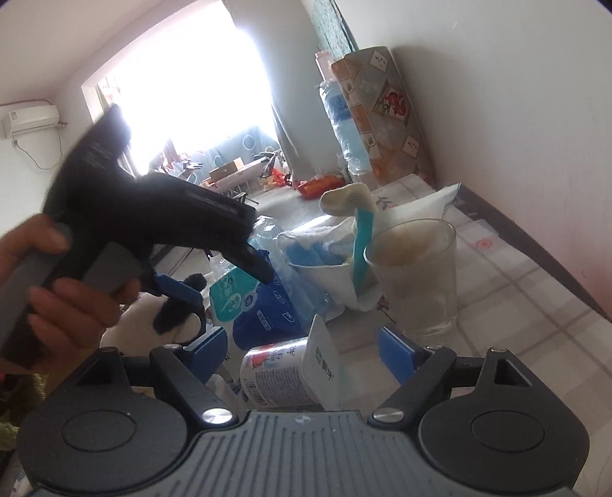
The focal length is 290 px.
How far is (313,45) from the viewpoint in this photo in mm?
2196

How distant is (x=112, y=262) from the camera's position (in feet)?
0.49

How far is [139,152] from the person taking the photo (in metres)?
3.17

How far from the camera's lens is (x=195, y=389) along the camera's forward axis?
0.06 m

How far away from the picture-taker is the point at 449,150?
730 millimetres

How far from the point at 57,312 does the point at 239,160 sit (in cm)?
297.3

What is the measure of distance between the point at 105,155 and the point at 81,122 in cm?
372.0

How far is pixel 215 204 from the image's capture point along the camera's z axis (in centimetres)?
16.5

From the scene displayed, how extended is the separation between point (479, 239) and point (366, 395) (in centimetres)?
23.0

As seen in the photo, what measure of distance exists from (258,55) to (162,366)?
2.93m

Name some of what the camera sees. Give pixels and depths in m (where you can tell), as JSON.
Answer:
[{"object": "wipe pack", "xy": [258, 304], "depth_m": 0.248}, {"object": "clear glass", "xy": [414, 276]}, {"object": "tipped yogurt cup", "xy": [282, 370], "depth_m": 0.184}]

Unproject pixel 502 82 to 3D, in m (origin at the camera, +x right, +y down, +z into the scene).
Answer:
(0.338, -0.292, 0.364)

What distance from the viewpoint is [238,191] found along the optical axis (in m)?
2.80

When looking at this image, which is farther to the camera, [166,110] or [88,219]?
[166,110]

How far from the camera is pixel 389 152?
2.839 ft

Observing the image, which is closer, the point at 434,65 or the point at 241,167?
the point at 434,65

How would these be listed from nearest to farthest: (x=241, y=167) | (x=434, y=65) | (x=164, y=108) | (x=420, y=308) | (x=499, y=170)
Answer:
(x=420, y=308)
(x=499, y=170)
(x=434, y=65)
(x=241, y=167)
(x=164, y=108)

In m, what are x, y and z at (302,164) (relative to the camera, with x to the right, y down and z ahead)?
(-0.031, -0.789, 2.689)
